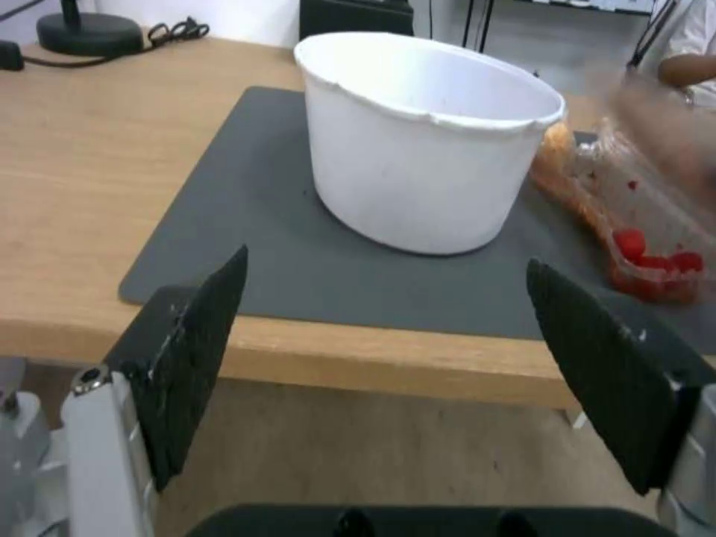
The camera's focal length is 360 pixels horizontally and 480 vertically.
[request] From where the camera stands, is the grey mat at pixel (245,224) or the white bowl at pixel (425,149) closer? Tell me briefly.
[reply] That would be the white bowl.
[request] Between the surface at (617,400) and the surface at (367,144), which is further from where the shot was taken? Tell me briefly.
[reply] The surface at (367,144).
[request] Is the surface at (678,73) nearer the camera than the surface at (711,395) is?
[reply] nope
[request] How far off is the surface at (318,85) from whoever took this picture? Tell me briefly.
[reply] Approximately 264 mm.
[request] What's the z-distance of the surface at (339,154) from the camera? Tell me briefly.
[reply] Depth: 275 mm.
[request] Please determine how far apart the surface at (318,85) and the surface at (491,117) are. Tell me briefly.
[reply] Just about 198 mm.
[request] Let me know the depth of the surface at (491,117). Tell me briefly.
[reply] I'd say 370 mm.
